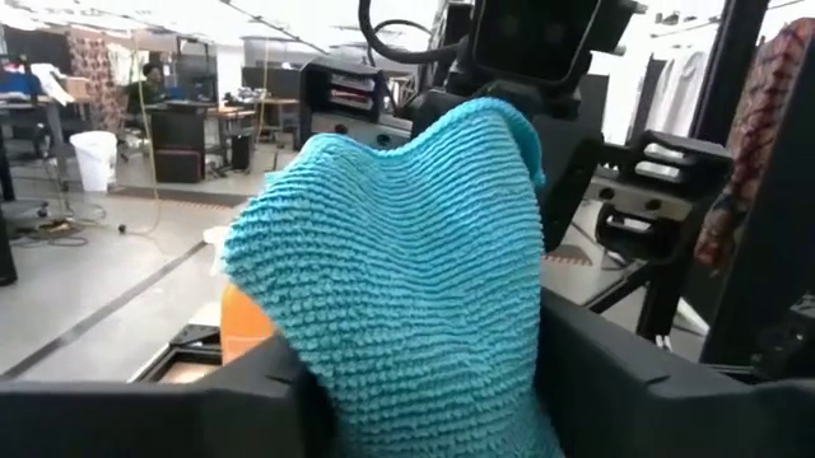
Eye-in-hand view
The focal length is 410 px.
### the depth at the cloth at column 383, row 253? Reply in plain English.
From the lens, the cloth at column 383, row 253 is about 74 mm away.

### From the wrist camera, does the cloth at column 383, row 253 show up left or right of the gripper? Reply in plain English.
Aligning the TCP with the cloth at column 383, row 253 requires a shift to the left.

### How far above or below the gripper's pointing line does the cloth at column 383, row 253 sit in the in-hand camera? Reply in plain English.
The up/down offset of the cloth at column 383, row 253 from the tool axis, in the tool frame, is 27 mm up.

